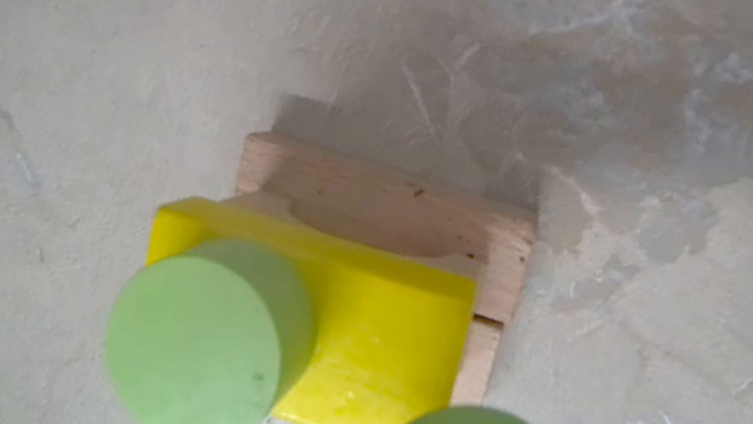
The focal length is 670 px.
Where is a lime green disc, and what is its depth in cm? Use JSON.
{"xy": [198, 352], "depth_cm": 10.4}
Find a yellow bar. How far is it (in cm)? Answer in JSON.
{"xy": [381, 344], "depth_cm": 11.5}
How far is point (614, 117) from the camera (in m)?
0.168
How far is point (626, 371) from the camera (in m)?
0.174
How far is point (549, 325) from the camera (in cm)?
17.5
